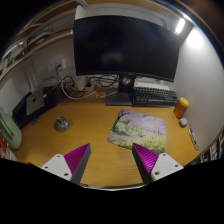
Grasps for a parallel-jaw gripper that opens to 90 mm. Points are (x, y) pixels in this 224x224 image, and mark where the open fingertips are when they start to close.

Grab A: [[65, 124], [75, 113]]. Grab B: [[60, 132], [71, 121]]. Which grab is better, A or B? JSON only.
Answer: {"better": "B", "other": "finger_hits_object"}

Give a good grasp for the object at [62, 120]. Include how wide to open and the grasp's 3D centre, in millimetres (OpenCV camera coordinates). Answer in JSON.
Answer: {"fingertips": [[58, 129], [68, 119]], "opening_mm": 77, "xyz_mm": [-246, 65, 391]}

